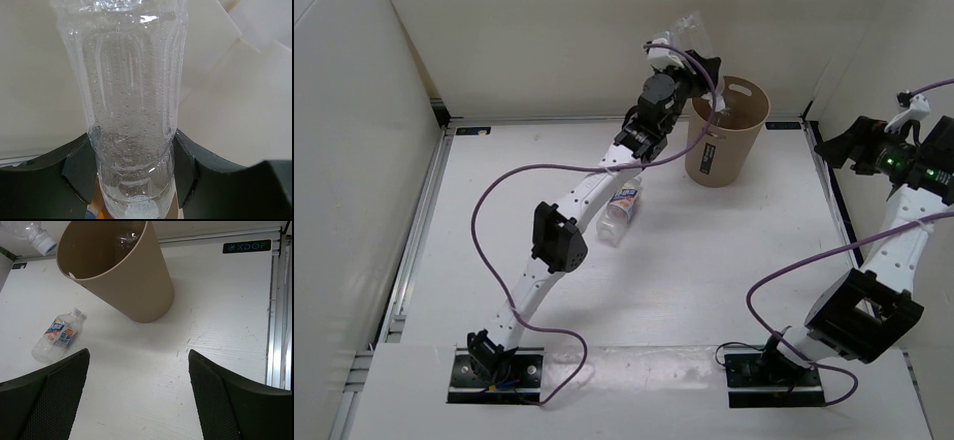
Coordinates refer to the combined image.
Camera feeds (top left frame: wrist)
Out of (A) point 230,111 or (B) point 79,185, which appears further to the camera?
(A) point 230,111

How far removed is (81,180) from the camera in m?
0.104

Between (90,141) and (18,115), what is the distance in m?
0.331

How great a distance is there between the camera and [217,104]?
0.558 metres

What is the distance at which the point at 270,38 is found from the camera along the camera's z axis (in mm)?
567

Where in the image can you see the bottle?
(132, 91)

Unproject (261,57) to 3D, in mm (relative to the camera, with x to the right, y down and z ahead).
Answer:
(321, -146, 479)

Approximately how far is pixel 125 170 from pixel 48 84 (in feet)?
0.993

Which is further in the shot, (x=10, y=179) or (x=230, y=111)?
(x=230, y=111)

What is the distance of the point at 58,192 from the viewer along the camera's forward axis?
0.251ft

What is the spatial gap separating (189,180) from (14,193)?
73 mm

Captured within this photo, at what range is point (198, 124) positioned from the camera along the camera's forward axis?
1.966 feet

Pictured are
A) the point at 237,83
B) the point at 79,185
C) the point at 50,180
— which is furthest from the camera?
the point at 237,83

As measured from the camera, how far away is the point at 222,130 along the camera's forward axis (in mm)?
543

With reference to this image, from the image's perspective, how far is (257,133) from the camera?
47.8 centimetres

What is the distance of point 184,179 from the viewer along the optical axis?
100mm

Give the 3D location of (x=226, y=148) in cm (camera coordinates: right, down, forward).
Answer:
(25.2, 11.2, 53.4)

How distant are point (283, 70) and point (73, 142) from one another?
0.534 meters
